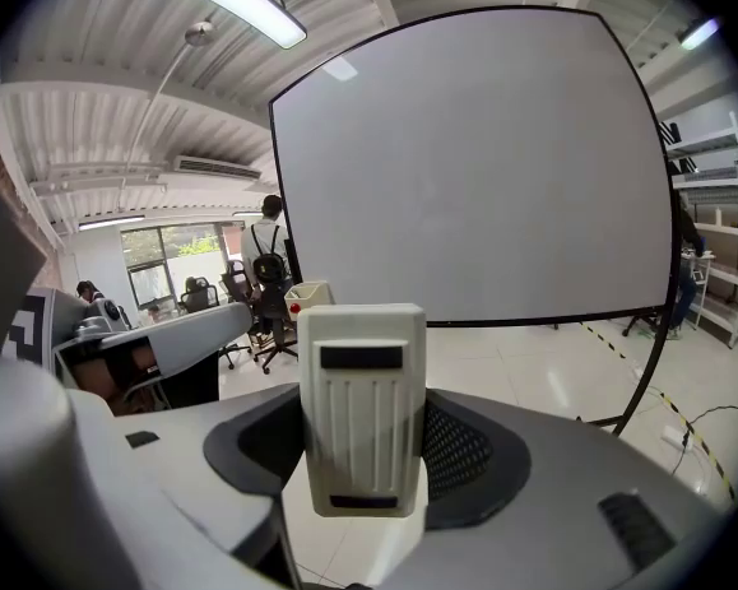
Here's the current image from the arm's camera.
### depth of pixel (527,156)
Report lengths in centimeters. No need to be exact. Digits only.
29

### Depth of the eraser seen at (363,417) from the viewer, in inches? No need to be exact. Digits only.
3

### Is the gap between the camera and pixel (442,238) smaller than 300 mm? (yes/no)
No

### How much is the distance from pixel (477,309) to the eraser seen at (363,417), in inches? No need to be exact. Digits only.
18

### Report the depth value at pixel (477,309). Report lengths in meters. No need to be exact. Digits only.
0.45

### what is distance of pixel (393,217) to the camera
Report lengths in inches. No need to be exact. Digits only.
18

